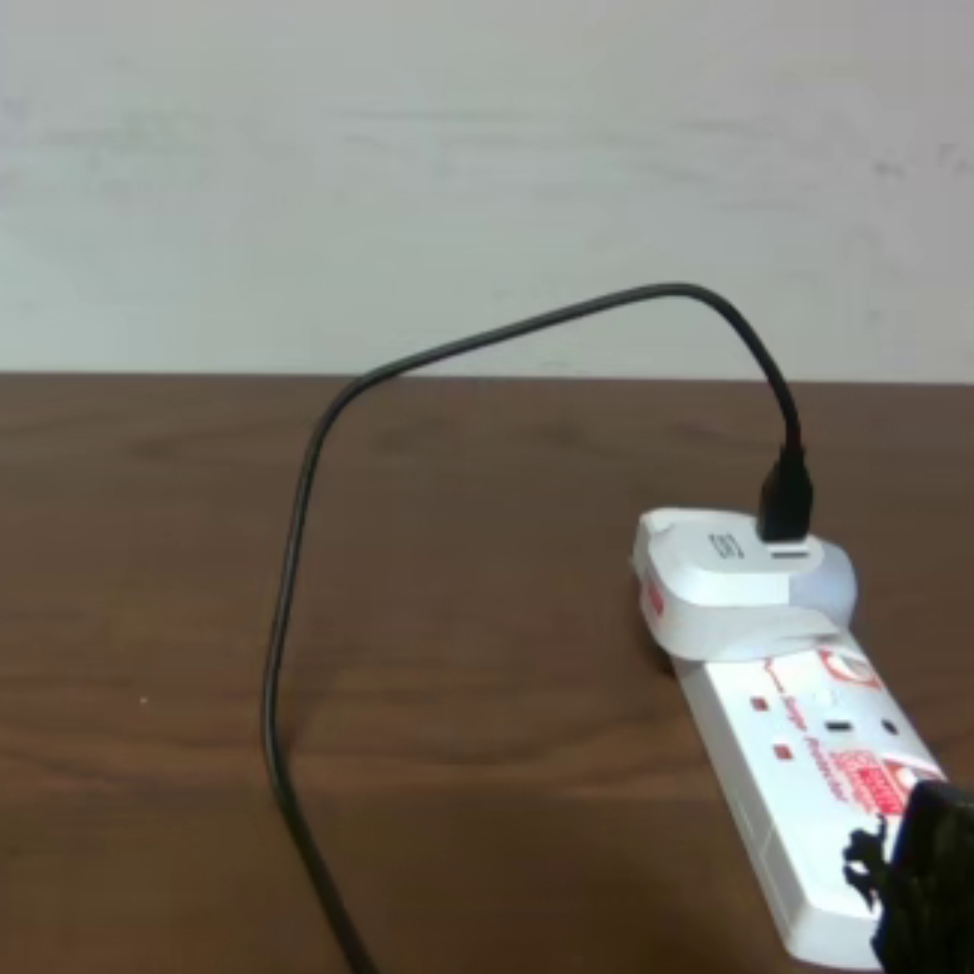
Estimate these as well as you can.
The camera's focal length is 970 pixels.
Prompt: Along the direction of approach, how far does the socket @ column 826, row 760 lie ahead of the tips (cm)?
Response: Approximately 17.2 cm.

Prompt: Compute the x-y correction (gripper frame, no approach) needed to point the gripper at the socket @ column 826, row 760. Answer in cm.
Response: The alignment correction needed for the socket @ column 826, row 760 in the gripper frame is 13.6 cm to the right and 11.7 cm down.

